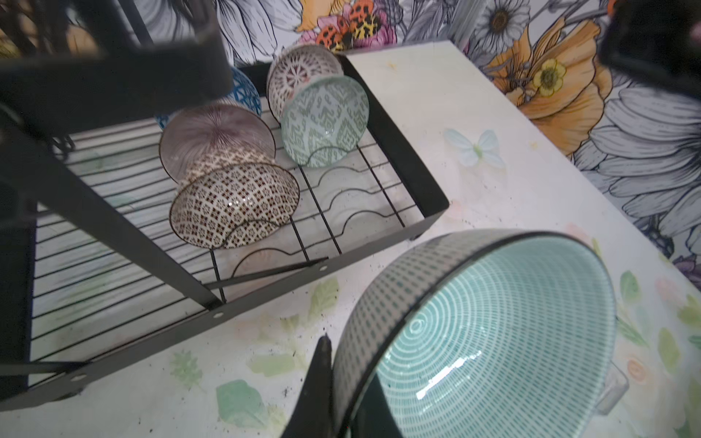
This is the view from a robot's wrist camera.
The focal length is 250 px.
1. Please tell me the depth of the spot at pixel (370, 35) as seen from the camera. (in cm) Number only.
54.2
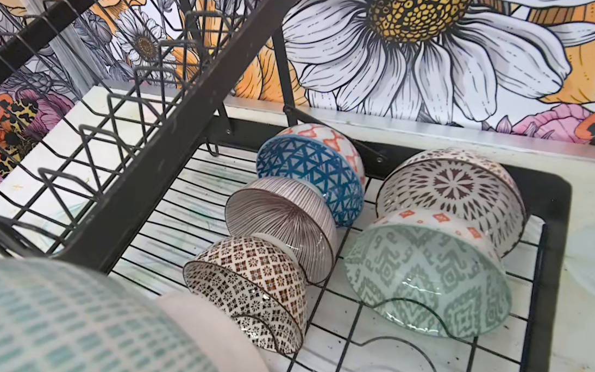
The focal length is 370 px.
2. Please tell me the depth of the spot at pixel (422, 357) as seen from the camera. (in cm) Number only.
30.4
